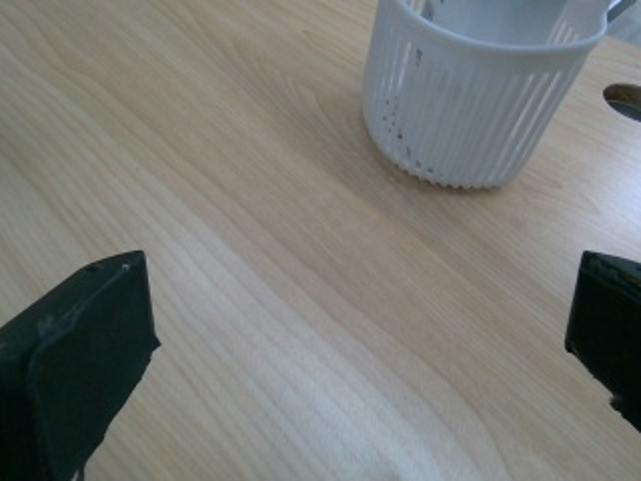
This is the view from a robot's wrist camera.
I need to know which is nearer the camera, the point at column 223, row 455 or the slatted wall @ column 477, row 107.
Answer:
The point at column 223, row 455
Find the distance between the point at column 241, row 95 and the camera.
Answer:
~11.7 inches
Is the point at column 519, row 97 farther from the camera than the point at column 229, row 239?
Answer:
Nope
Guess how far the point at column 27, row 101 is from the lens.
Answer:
~11.0 inches
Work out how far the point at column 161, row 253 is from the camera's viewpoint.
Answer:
~8.5 inches
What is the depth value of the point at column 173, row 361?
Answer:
~7.2 inches
